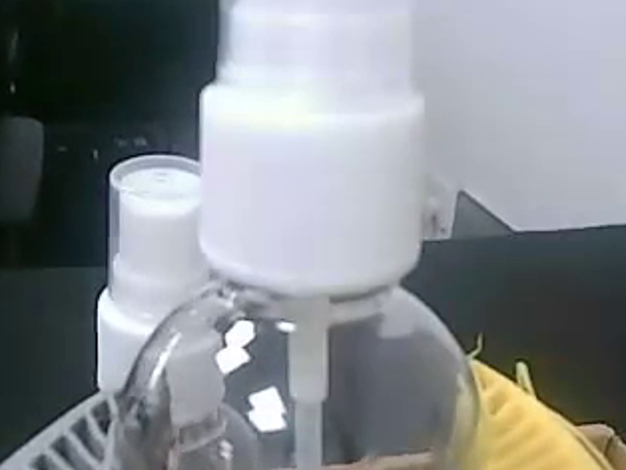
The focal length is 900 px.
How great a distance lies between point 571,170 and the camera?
1.081 metres

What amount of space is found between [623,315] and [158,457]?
0.382 m

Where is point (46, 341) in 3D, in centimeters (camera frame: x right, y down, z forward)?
(-11.0, 4.4, 37.3)

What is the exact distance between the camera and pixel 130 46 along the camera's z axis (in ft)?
4.947

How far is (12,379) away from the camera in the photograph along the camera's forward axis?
346 millimetres

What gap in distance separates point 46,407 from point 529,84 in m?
0.937

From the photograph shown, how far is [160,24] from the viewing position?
4.966 feet

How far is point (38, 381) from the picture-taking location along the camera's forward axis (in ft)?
1.137

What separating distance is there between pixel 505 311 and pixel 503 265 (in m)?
0.051

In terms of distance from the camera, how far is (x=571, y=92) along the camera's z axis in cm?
106.8

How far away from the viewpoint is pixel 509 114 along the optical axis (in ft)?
3.966

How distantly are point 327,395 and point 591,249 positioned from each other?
0.441 m

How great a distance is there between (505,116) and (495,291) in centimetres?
80.1

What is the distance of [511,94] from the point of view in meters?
1.199

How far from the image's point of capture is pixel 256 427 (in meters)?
0.095

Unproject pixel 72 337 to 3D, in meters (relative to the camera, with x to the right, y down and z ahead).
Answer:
(-0.100, 0.043, 0.376)

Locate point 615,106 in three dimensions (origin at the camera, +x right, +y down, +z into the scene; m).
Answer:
(0.328, -0.140, 0.994)
